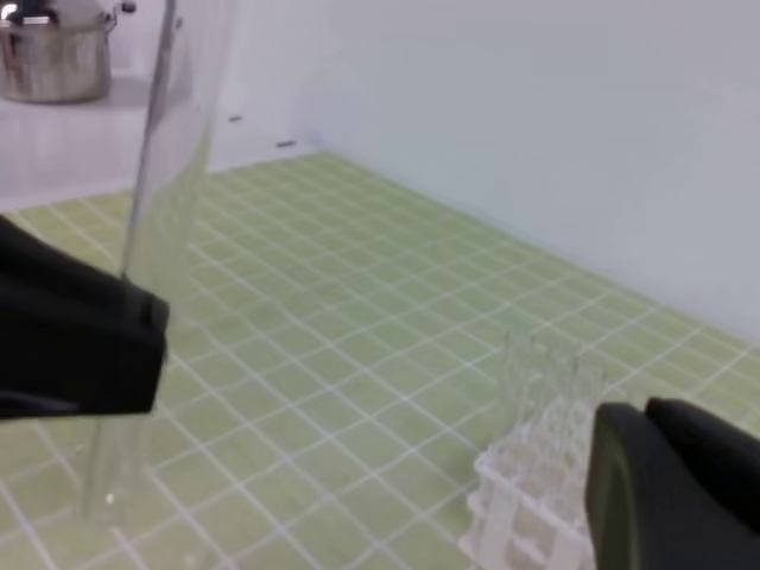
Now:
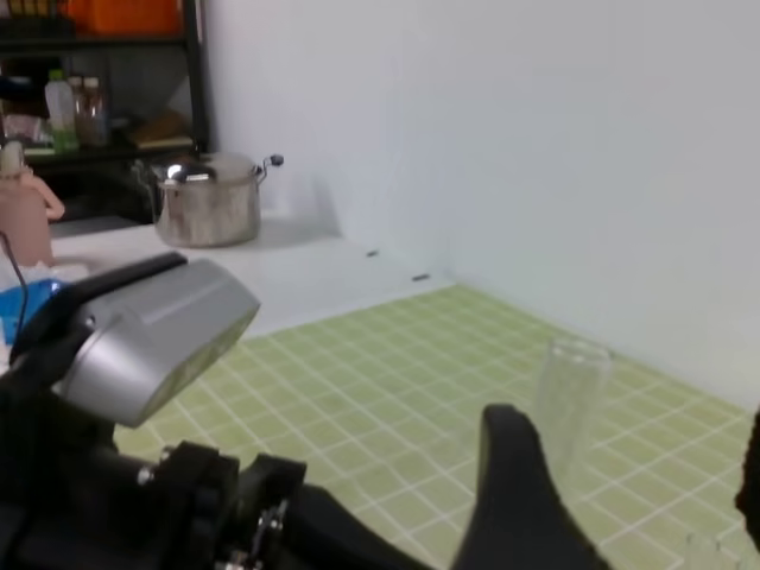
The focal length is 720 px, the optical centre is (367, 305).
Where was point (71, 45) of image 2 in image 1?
out of view
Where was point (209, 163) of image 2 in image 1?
[51, 4]
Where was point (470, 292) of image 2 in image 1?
[335, 158]
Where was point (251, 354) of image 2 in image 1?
[99, 209]
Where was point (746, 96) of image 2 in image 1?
out of view
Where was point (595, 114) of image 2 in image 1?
out of view
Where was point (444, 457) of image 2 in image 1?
[301, 307]
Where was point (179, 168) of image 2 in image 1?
[15, 7]
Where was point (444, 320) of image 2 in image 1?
[308, 183]
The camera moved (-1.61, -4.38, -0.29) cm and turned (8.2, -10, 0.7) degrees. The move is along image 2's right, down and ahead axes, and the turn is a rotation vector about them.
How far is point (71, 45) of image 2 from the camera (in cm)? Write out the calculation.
Same point in image 1: out of view, so can't triangulate
Depth by eye ≈ 164.2 cm
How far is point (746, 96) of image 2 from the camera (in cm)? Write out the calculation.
Same point in image 1: out of view, so can't triangulate
Depth by eye ≈ 70.8 cm
